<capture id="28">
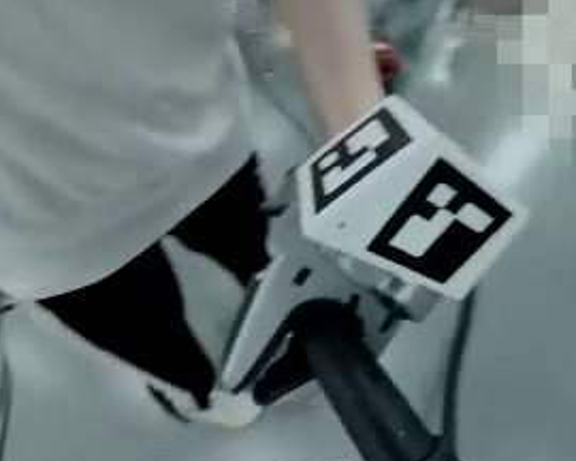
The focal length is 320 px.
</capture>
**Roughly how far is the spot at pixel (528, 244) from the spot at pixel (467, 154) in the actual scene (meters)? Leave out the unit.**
0.63

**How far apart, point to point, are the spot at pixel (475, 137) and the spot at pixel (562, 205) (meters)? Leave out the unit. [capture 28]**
0.68

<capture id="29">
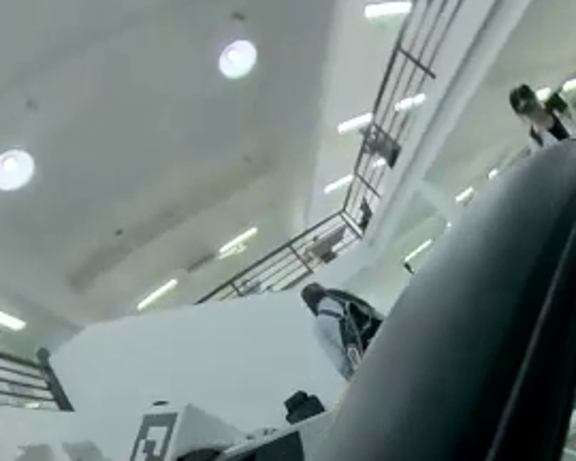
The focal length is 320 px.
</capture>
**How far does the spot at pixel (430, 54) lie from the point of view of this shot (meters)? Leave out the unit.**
3.77

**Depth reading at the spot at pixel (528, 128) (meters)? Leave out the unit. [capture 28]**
1.91

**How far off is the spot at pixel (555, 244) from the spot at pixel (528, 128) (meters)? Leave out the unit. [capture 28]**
1.04

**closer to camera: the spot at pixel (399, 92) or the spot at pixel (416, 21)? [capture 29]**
spot at pixel (416, 21)

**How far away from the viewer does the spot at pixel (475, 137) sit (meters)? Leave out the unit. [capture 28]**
1.77

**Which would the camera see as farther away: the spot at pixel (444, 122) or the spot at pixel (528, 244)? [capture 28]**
spot at pixel (444, 122)

